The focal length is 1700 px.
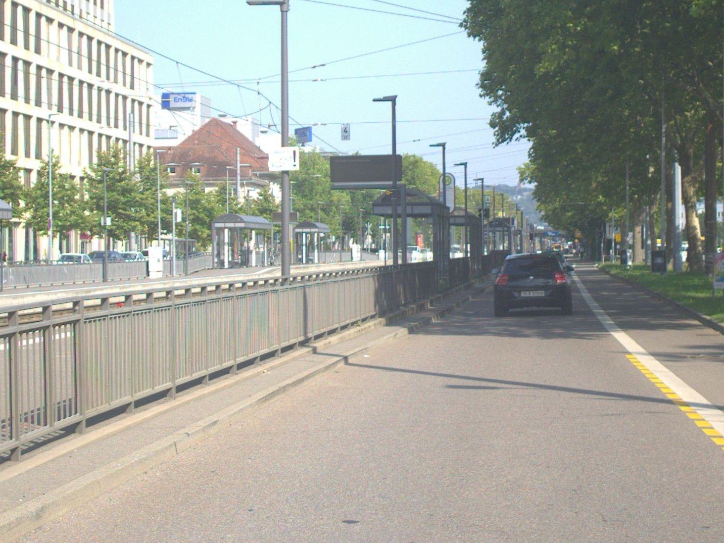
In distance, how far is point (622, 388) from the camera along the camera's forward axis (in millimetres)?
19465

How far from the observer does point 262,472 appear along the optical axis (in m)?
11.6

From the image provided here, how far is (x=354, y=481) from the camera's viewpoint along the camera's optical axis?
11232 millimetres

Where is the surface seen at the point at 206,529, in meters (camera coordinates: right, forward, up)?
(-0.85, 9.22, -1.39)

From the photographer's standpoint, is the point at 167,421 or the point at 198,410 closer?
the point at 167,421

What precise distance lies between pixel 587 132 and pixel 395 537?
70370 mm

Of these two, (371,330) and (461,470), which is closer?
(461,470)

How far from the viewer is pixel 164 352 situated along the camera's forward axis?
45.7 ft

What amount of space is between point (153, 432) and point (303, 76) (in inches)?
399

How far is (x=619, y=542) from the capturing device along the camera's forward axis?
9.13 meters

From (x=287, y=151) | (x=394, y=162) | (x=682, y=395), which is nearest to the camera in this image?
(x=682, y=395)

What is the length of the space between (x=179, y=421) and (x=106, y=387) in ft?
5.08

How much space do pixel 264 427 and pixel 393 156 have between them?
25.7 m

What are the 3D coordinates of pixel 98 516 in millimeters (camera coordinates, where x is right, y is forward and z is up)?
(-1473, 9459, -1361)

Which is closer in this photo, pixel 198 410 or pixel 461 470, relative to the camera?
pixel 461 470

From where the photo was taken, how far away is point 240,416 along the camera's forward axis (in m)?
14.3

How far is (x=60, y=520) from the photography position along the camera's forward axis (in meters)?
9.01

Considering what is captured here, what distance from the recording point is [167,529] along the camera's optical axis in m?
9.05

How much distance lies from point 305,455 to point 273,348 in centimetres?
641

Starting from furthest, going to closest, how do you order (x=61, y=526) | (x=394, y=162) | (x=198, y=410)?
(x=394, y=162) > (x=198, y=410) > (x=61, y=526)

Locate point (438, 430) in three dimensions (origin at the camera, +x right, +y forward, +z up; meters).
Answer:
(0.65, 14.57, -1.35)

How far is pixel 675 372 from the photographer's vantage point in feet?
72.3

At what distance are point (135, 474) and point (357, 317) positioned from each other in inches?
627
